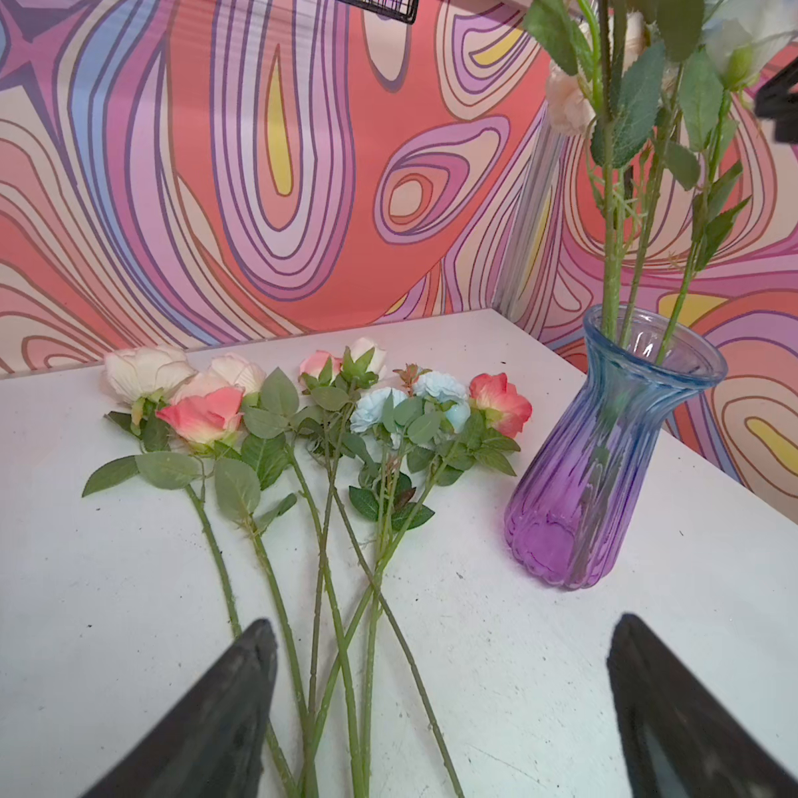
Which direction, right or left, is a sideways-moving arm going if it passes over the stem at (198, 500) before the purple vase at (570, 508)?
Right.
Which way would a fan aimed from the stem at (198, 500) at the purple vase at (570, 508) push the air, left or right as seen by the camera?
Right.
